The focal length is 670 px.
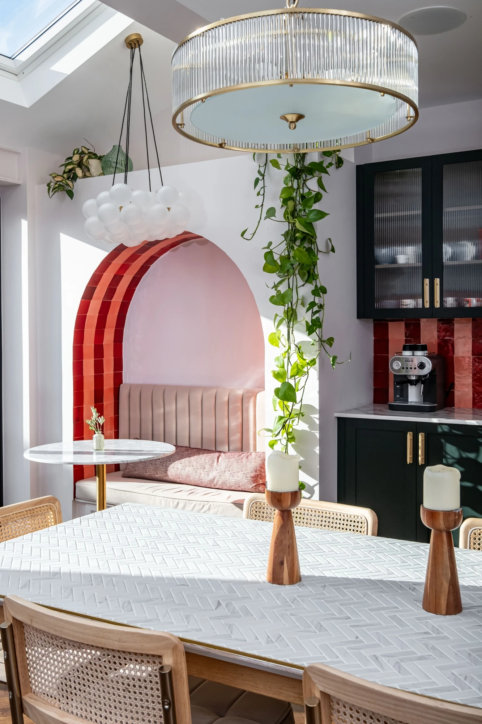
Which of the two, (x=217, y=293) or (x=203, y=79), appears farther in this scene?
(x=217, y=293)

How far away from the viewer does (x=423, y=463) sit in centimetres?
369

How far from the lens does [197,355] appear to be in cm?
500

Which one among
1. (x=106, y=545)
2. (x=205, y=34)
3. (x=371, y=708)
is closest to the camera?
(x=371, y=708)

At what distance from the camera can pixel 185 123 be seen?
5.67 ft

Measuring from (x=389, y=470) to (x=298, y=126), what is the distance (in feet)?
8.12

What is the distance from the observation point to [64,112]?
4434mm

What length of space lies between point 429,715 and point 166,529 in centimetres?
137

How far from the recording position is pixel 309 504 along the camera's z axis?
2416 mm

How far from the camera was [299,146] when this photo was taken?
1.98m

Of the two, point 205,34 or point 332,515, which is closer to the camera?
point 205,34

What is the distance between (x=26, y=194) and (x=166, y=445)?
213 cm

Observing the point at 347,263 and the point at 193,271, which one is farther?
the point at 193,271

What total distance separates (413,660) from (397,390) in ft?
9.11

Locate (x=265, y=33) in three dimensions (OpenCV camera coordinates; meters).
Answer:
(0.05, -0.66, 1.35)

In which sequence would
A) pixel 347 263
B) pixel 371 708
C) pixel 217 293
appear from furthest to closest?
pixel 217 293 → pixel 347 263 → pixel 371 708

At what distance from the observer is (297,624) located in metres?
1.51

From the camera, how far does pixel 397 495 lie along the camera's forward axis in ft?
12.3

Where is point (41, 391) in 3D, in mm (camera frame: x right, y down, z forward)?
(-1401, 205, 4691)

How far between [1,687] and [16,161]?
10.9 ft

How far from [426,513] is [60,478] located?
11.3 ft

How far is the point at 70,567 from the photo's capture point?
189 centimetres

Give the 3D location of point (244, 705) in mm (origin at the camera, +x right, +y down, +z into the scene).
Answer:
(8, 889, 1730)
